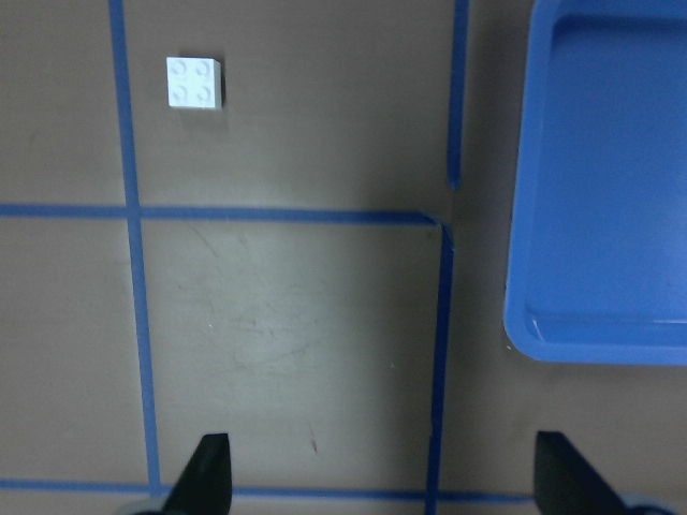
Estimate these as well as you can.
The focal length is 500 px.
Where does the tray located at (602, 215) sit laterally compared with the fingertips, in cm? 18.0 cm right
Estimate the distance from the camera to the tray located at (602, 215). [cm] about 37.8 cm
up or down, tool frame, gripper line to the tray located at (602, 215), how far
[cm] 6.6 cm up
